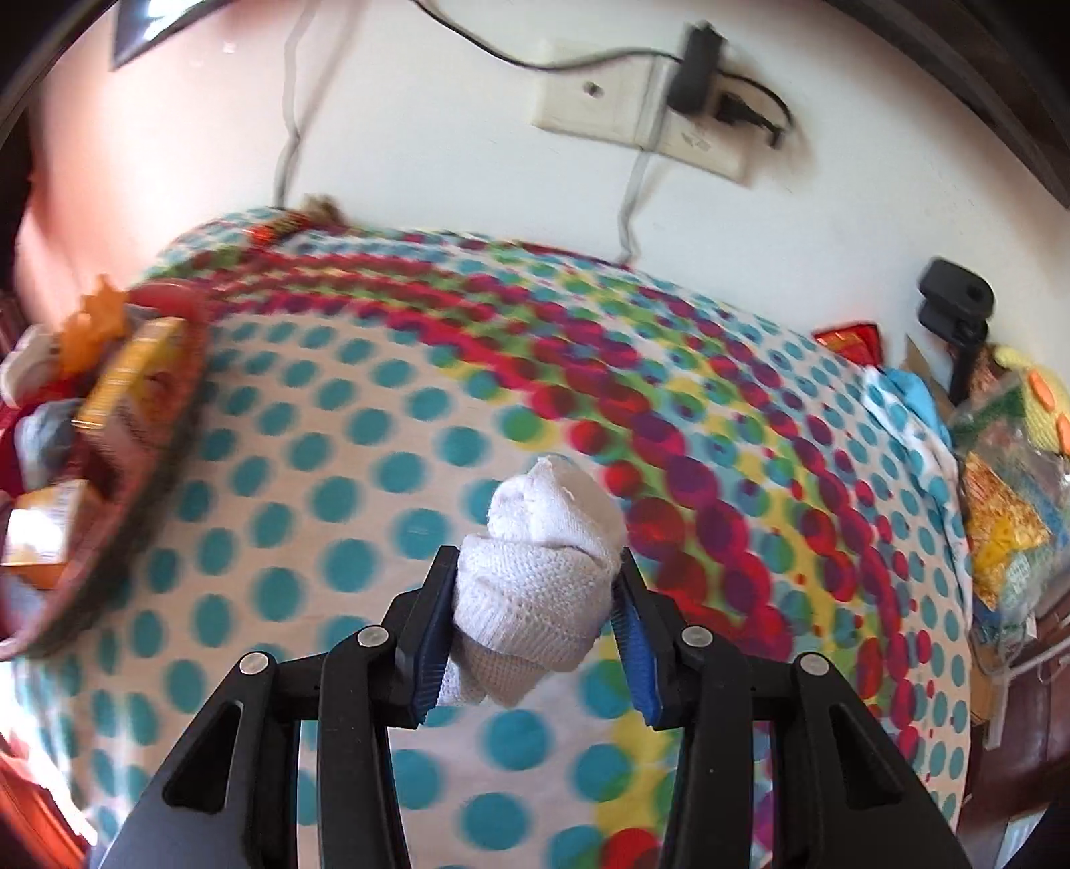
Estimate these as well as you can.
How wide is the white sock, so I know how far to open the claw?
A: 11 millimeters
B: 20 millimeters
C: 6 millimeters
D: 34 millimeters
D
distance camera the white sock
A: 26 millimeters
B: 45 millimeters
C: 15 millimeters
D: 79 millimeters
D
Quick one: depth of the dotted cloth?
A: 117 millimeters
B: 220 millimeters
B
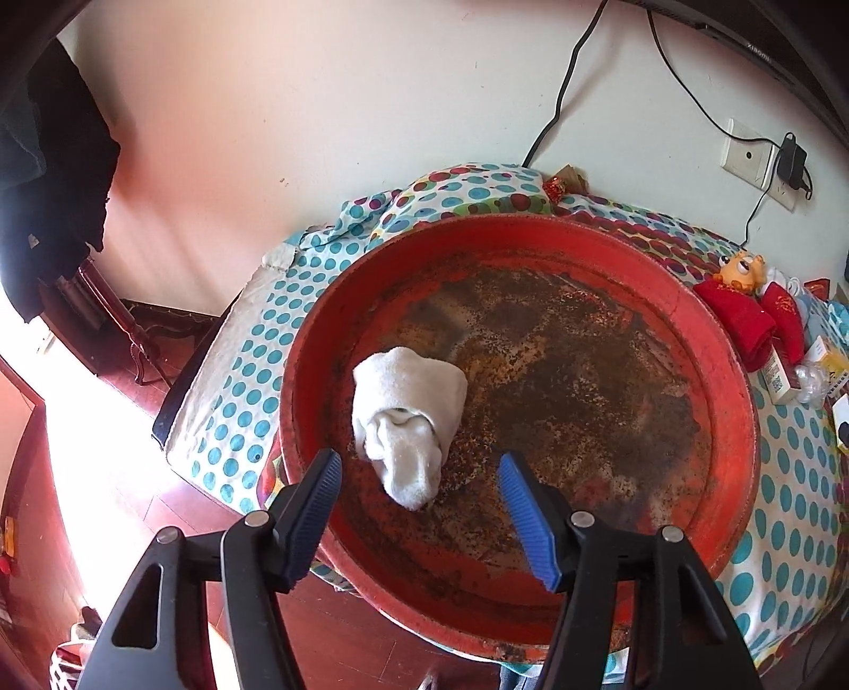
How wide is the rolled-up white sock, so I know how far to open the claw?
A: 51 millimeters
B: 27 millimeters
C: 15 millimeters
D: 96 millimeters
A
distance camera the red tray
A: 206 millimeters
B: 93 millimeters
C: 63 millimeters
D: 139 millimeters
A
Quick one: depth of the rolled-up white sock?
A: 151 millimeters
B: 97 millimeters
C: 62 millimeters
A
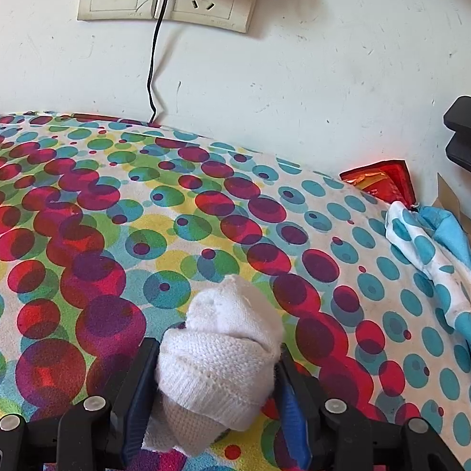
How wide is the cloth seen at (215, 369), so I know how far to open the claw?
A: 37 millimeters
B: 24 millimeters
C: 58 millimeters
A
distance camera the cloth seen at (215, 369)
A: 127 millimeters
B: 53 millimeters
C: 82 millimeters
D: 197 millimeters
C
